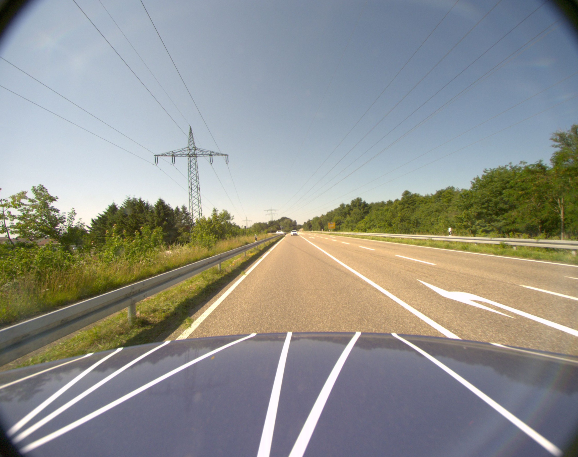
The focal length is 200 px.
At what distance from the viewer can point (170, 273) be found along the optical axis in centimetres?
951

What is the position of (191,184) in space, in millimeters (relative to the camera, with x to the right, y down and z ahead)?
(-21176, -10000, 43613)

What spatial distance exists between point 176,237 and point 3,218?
4524 cm

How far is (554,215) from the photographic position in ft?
44.2

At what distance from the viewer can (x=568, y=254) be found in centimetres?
774

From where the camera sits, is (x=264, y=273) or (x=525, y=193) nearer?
(x=264, y=273)

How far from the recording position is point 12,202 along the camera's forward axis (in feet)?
34.6

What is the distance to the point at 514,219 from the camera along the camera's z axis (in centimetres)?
1501

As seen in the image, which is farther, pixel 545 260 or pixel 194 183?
pixel 194 183

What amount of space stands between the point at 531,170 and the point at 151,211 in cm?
6560

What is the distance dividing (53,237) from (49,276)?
9.90m

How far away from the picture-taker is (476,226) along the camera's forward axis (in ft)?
64.1

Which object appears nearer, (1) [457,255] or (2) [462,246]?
(1) [457,255]

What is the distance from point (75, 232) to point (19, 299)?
11.6 metres

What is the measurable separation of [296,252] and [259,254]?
10.3ft

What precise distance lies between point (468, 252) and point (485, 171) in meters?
16.1

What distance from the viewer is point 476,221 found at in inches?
787

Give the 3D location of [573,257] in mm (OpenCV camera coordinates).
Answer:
(10507, 996, 7531)

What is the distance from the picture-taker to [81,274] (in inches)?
226

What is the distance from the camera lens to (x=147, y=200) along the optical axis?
55.1 m

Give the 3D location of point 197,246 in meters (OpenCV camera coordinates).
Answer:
(-7.54, 1.29, 16.55)

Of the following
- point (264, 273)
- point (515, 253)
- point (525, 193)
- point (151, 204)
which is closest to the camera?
point (264, 273)

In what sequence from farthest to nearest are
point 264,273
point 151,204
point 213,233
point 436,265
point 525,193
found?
1. point 151,204
2. point 213,233
3. point 525,193
4. point 436,265
5. point 264,273
